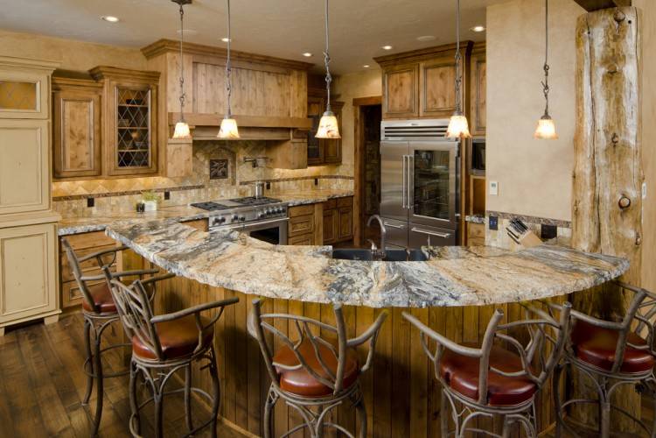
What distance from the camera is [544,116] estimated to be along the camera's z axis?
2.99m

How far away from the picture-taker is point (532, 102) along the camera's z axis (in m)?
3.67

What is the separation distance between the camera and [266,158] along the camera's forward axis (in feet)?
22.0

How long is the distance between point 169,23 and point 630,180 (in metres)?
3.90

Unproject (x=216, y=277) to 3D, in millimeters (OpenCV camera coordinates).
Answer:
(-496, 259, 2100)

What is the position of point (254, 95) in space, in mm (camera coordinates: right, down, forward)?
(-913, -1519, 5832)

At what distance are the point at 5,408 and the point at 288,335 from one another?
200 centimetres

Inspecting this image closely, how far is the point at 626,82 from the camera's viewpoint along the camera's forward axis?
2664 mm

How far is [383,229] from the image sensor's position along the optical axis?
3354 millimetres

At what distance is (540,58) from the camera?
359 cm

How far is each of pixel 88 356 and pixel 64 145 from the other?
2540mm

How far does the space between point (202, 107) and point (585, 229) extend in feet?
13.5

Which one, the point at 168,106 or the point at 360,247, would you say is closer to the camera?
the point at 168,106

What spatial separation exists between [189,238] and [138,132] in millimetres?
2829

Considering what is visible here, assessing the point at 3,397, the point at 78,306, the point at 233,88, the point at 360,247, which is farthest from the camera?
the point at 360,247

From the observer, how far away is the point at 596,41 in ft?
8.96

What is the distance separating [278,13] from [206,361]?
2906mm

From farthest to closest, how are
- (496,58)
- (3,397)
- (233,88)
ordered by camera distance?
(233,88) > (496,58) > (3,397)

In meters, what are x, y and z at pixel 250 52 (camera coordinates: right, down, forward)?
(-0.93, -1.99, 5.66)

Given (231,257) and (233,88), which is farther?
(233,88)

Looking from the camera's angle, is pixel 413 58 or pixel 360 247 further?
pixel 360 247

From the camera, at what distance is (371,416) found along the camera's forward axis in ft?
7.75

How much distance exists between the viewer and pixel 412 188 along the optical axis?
217 inches
